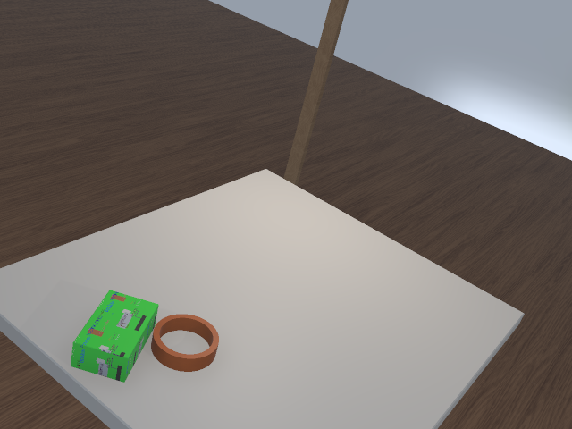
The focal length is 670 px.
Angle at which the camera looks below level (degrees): 29
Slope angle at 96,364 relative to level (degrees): 90
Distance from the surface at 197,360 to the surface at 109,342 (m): 0.12
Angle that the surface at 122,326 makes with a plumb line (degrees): 90
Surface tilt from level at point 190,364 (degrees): 90
